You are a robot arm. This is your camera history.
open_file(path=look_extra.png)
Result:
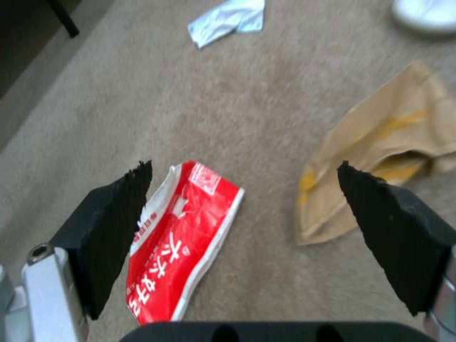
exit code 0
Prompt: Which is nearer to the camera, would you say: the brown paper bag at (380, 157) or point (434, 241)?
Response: point (434, 241)

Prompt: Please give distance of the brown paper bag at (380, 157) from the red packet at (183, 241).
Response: around 22.3 centimeters

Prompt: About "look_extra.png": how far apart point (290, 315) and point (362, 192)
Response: around 16.1 centimeters

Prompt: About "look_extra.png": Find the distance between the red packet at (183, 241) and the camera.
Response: around 27.0 centimeters

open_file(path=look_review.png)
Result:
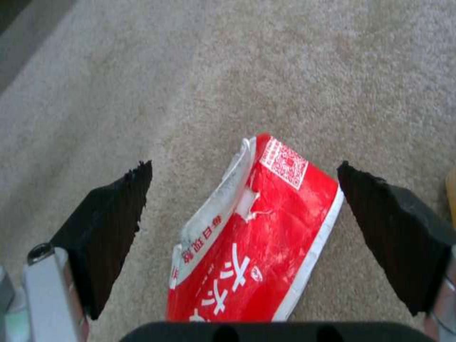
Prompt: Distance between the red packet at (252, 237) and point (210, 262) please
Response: around 3.4 centimeters

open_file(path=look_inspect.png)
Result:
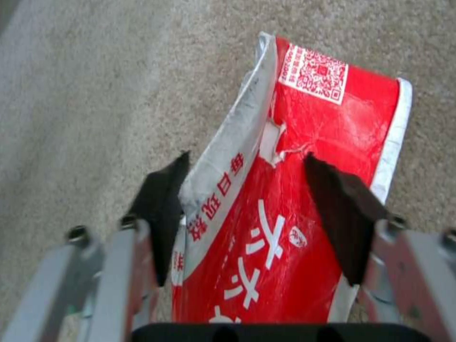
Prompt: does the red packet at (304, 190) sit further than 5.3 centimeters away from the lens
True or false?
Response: true

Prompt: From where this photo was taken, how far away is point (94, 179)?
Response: around 19.0 centimeters

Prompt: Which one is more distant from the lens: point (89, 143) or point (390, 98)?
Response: point (89, 143)

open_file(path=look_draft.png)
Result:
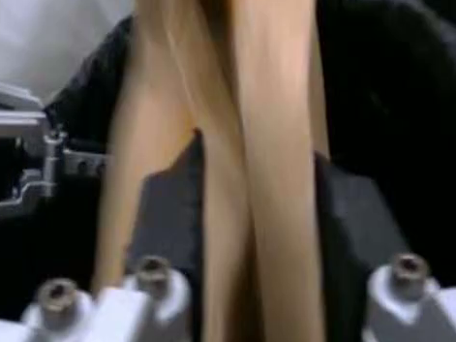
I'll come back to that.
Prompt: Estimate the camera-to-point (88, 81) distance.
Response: around 24.9 centimeters

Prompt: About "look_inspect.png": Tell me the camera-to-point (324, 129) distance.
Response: around 13.3 centimeters

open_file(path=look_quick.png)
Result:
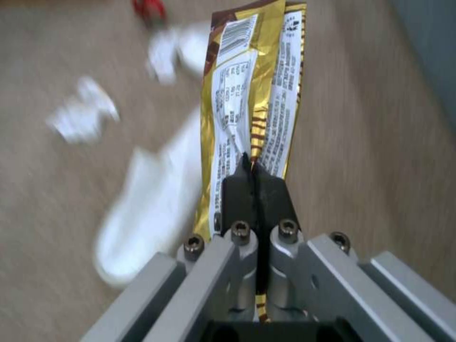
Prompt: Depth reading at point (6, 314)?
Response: around 29.6 centimeters

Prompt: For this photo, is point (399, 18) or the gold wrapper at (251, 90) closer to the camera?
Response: the gold wrapper at (251, 90)

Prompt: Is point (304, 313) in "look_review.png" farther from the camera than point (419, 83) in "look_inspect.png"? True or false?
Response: true

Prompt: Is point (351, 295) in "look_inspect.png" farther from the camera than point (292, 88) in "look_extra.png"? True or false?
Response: false

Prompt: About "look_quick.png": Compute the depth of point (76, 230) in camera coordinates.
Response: around 34.4 centimeters

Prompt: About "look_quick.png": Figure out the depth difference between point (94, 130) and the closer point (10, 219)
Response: around 7.6 centimeters

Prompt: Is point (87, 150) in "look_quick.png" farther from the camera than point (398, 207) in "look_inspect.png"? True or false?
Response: true

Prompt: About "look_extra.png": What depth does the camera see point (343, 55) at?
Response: around 36.1 centimeters

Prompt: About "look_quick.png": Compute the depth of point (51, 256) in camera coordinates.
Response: around 32.8 centimeters

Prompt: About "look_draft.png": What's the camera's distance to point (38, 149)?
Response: around 23.0 centimeters

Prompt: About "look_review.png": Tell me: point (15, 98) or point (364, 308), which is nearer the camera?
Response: point (364, 308)

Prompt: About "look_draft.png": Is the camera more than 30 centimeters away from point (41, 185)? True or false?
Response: false

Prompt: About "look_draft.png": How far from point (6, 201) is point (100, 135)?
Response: around 5.8 centimeters

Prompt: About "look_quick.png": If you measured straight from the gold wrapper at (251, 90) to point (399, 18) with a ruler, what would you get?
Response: around 55.5 centimeters

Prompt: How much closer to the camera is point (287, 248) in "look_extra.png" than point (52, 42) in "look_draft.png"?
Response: 16.7 centimeters

